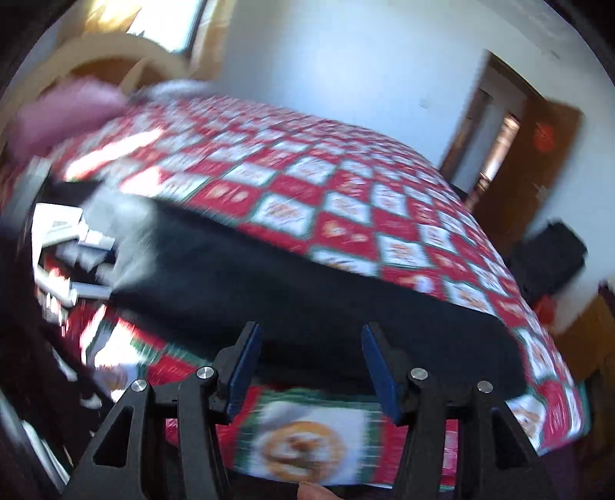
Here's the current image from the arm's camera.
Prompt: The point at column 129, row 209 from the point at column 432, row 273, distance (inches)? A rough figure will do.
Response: 17 in

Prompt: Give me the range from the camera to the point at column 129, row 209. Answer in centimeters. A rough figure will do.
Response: 25 cm

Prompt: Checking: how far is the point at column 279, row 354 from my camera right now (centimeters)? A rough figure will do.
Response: 18 cm

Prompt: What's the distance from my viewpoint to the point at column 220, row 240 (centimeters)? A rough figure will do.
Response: 25 cm

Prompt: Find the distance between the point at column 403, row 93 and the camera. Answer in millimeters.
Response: 1728 mm

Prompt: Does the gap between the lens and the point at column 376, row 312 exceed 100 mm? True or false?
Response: True

